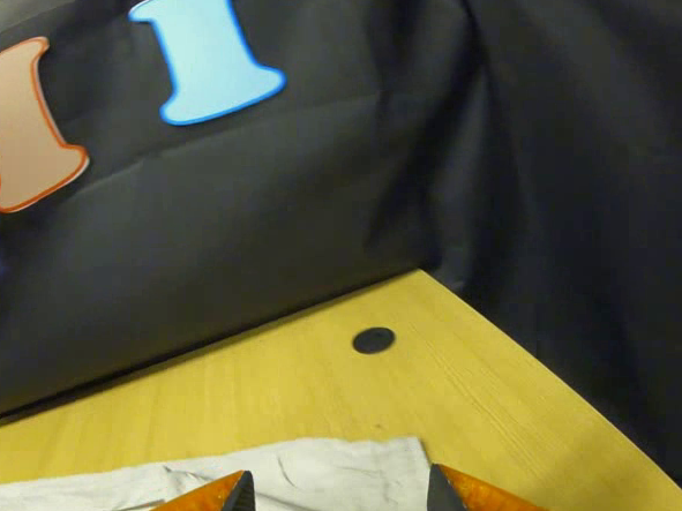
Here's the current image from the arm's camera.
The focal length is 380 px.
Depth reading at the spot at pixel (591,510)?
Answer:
roughly 0.165 m
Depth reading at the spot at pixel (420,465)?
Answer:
roughly 0.258 m
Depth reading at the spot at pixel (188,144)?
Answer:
roughly 0.434 m
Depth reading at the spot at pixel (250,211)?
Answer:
roughly 0.478 m
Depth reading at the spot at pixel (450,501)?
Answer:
roughly 0.097 m
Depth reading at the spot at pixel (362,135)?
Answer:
roughly 0.510 m
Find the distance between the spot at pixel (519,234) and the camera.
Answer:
roughly 0.645 m
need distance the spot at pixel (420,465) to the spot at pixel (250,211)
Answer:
roughly 0.389 m
